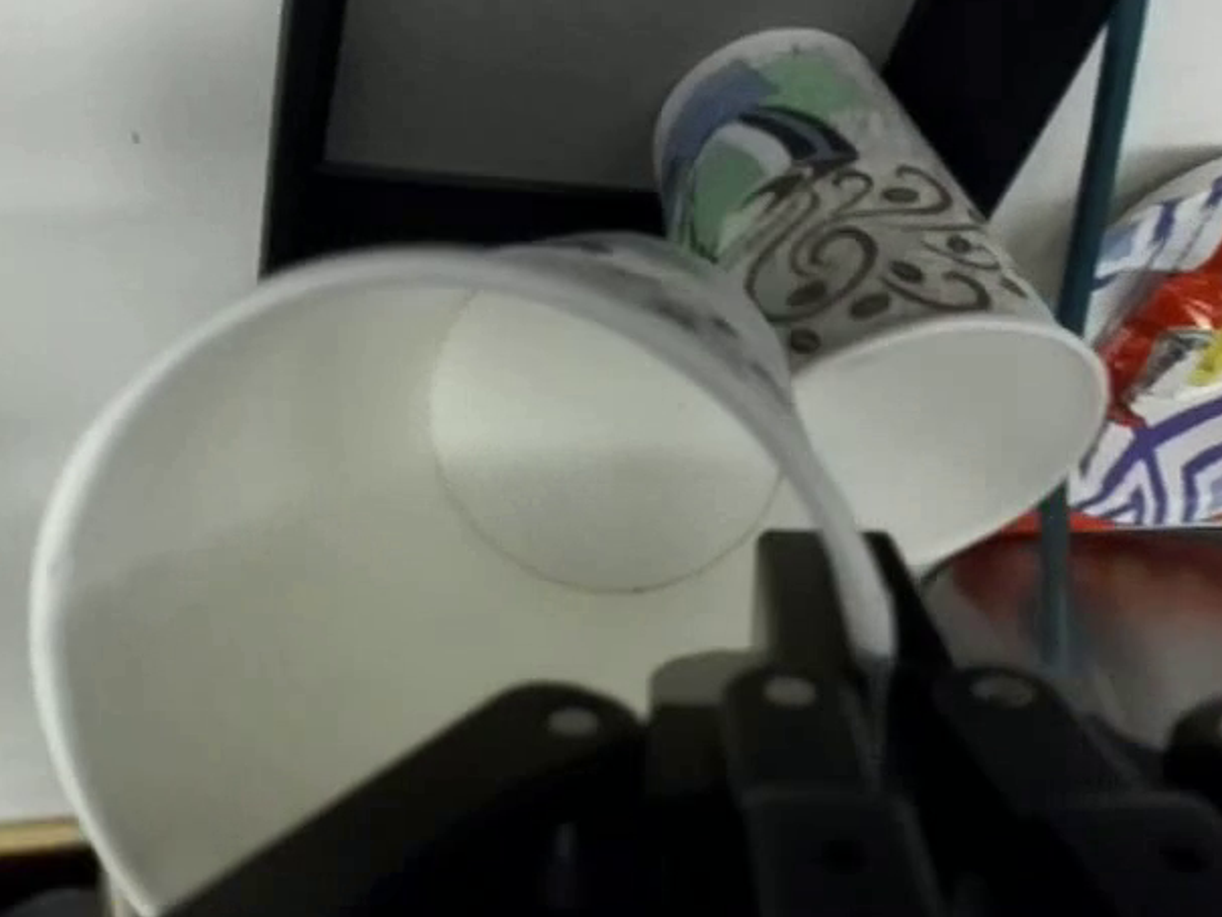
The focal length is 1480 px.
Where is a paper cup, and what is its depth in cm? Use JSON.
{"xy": [949, 389], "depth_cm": 30.0}
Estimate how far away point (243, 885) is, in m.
0.10
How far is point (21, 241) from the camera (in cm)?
37.7
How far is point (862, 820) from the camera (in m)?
0.10
